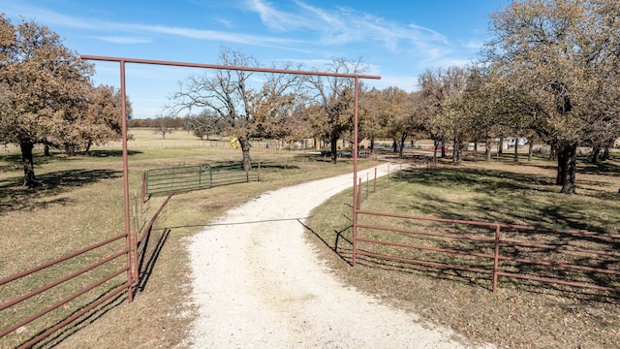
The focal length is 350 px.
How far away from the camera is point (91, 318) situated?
7000 millimetres

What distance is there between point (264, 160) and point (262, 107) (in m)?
16.1

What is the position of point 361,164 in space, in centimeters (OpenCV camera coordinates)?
(582, -114, 3891)

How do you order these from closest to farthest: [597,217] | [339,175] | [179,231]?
[179,231], [597,217], [339,175]

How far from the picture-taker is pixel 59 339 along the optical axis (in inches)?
247

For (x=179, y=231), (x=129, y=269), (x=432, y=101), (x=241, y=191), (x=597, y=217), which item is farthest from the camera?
(x=432, y=101)

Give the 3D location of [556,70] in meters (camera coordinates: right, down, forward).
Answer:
(12.55, -5.30, 17.62)

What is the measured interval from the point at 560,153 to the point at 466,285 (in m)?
21.9

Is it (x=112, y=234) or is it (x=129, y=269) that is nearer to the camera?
(x=129, y=269)

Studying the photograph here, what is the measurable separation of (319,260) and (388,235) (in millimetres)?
3505

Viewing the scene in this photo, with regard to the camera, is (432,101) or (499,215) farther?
(432,101)

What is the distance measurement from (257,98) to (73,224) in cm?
1855

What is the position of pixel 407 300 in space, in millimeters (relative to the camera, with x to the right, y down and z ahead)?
(2183, 2813, 7766)

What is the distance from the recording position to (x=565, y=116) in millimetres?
17578

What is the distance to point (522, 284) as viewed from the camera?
854cm

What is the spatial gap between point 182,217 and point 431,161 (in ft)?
121

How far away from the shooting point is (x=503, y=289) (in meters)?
8.26

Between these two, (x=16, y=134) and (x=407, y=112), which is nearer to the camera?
(x=16, y=134)

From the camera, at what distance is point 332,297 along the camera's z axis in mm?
7945

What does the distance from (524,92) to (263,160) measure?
3177cm

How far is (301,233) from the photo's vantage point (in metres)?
12.8

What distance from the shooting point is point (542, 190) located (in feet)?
74.2

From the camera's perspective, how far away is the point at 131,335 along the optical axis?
634cm
